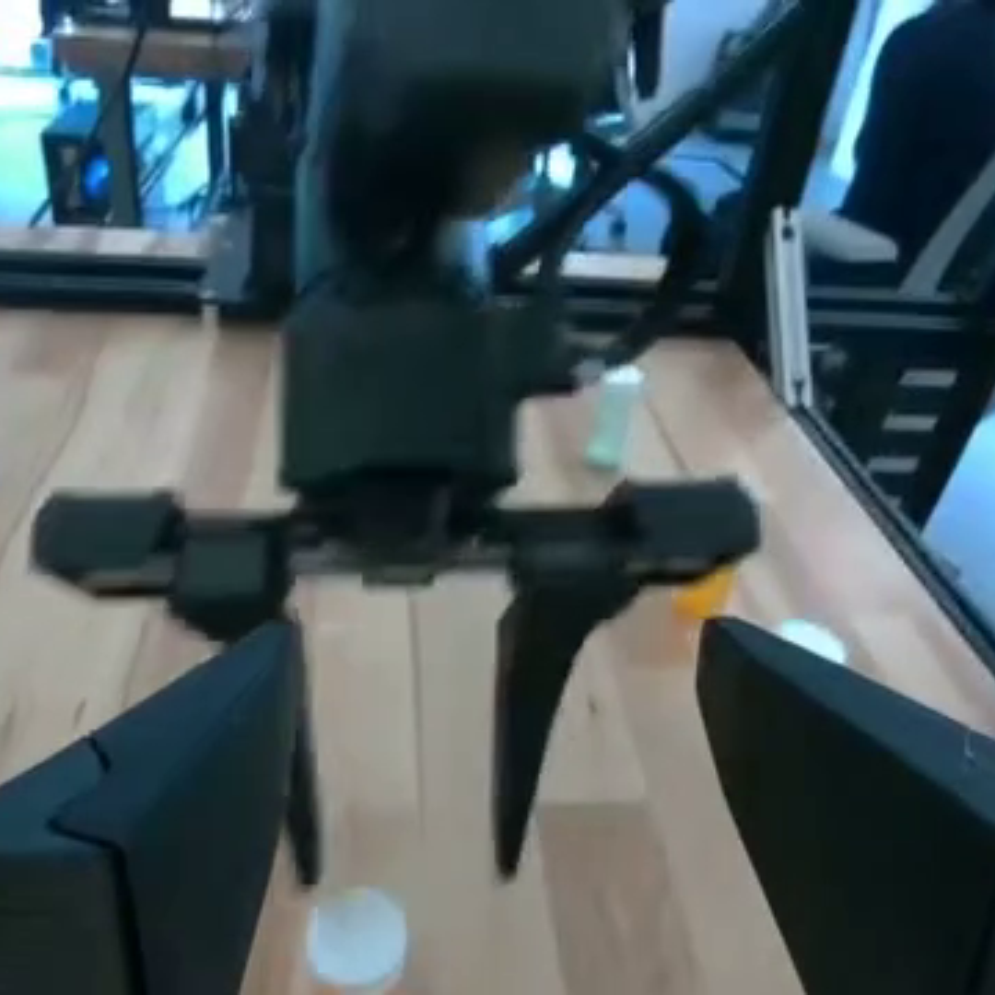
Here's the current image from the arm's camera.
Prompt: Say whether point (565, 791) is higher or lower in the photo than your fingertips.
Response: lower

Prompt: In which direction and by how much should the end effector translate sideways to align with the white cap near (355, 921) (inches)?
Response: 1.2 in left

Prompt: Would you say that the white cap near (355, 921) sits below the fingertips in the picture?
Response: yes

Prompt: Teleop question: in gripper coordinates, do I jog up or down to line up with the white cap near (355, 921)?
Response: down

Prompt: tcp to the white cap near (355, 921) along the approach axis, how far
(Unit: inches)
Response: 5.5 in

